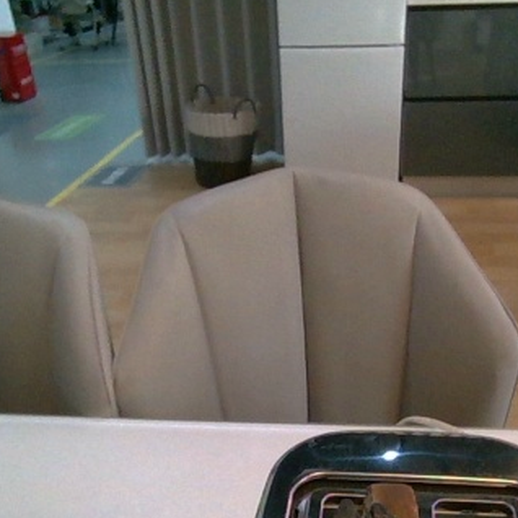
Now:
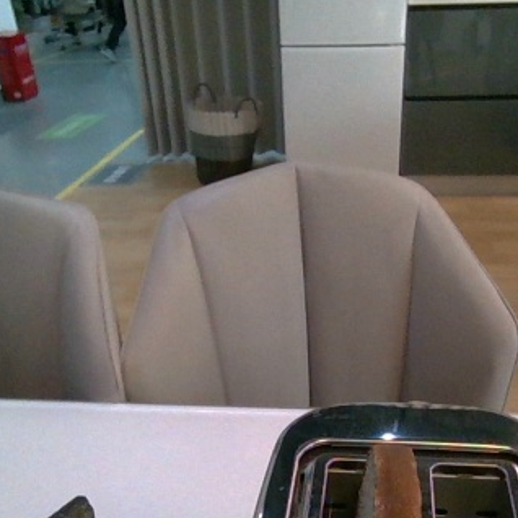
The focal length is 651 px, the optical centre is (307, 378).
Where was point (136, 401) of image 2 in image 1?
[128, 415]
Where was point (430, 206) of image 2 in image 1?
[431, 213]
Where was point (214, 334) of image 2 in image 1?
[209, 344]
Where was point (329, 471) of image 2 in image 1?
[325, 507]
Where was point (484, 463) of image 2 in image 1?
[490, 499]
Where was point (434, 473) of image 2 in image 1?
[436, 509]
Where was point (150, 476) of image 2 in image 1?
[142, 495]
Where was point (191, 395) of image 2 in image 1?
[186, 406]
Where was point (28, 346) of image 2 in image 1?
[19, 356]
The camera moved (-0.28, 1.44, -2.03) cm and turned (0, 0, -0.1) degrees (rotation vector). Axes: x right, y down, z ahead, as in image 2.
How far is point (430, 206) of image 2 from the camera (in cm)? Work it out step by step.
Same point in image 1: (431, 213)
Lens distortion: small
Without the rotation = (431, 213) rotated by (0, 0, 0.1) degrees = (431, 213)
Shift in y = 213 − 206 = 7 px, too small to triangulate
Estimated depth ≈ 84.9 cm
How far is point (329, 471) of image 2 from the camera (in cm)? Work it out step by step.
Same point in image 1: (325, 507)
Lens distortion: small
Without the rotation = (325, 507) rotated by (0, 0, 0.1) degrees = (325, 507)
Shift in y = 507 − 471 = 36 px
Pixels from centre = 507 − 378 = 129 px
Depth = (focal length × move down − pixels from centre × move ahead) ÷ shift = (651 × 1.44 − 129 × (-2.03)) ÷ 36 = (937.44 − (-261.87)) ÷ 36 = 1199.31 ÷ 36 = 33.3 cm
